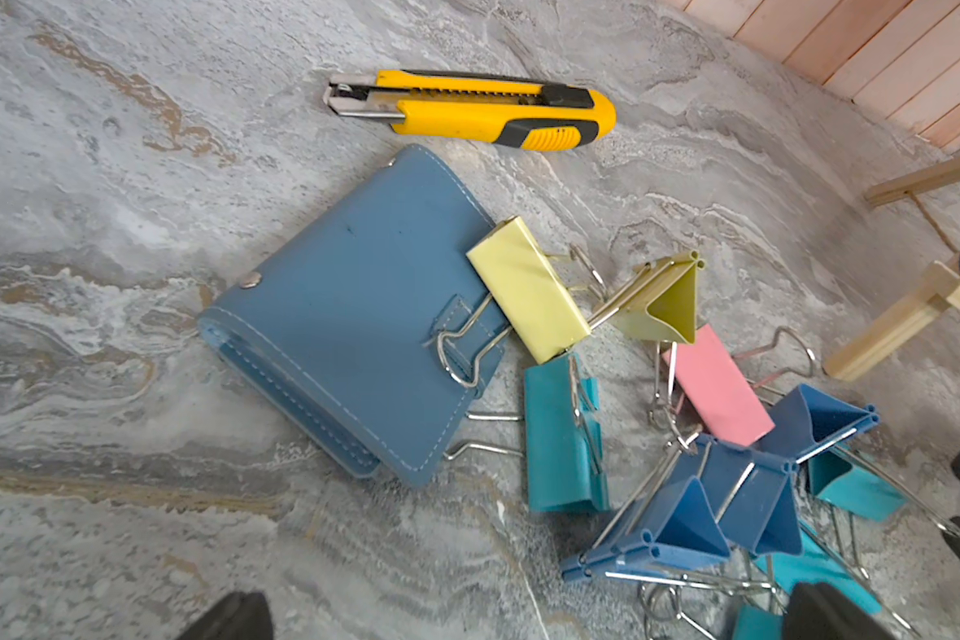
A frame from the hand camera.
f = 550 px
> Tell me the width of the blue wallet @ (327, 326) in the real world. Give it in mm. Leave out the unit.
101
